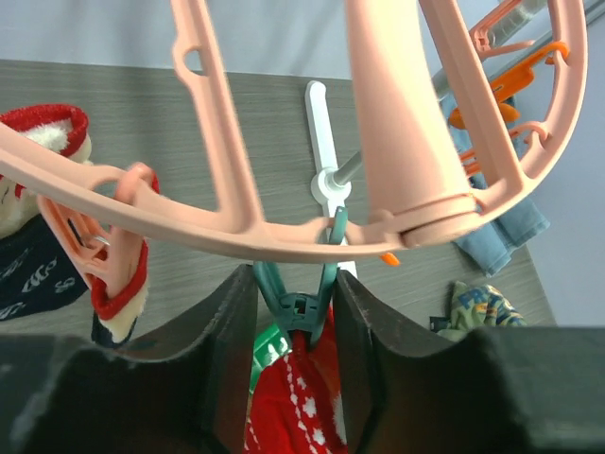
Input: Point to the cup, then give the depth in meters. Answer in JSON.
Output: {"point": null, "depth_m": null}
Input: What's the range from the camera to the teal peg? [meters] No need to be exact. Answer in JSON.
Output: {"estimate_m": 0.15}
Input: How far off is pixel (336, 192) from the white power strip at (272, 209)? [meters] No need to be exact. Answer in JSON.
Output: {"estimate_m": null}
